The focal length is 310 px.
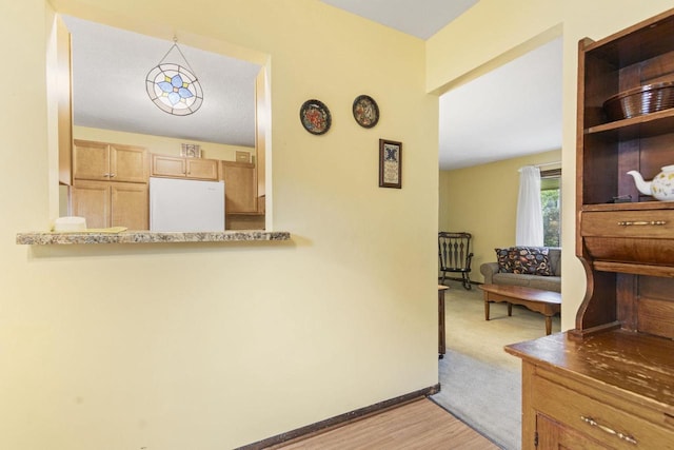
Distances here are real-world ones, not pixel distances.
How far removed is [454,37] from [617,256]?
151 cm

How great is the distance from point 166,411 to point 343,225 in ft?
4.13

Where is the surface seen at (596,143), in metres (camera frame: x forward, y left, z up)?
(1.09, -0.93, 0.29)

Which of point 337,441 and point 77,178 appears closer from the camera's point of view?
point 337,441

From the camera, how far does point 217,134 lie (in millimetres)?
3844

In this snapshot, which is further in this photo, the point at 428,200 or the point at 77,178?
the point at 77,178

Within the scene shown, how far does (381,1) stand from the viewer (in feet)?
5.51

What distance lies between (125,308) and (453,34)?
229 cm

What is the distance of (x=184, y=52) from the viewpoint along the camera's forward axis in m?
2.04

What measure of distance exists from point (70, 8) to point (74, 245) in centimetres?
100

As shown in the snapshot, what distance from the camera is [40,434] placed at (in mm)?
1233

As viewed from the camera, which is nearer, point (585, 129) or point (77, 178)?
point (585, 129)

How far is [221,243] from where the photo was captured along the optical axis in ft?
4.95

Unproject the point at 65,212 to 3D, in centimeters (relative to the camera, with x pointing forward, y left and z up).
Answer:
(330, 293, 14)

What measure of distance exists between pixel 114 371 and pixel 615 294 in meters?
2.07

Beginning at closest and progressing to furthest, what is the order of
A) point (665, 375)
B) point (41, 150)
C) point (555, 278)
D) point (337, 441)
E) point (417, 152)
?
1. point (665, 375)
2. point (41, 150)
3. point (337, 441)
4. point (417, 152)
5. point (555, 278)

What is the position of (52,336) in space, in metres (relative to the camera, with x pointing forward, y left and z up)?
(1.24, 1.15, -0.45)

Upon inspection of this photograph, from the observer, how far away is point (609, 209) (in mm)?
1010

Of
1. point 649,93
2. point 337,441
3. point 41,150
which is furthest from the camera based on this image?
point 337,441

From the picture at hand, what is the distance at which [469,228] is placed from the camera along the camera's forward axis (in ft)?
20.4

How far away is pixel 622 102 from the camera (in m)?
1.01

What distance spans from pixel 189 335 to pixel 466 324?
325 centimetres

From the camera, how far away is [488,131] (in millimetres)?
3785
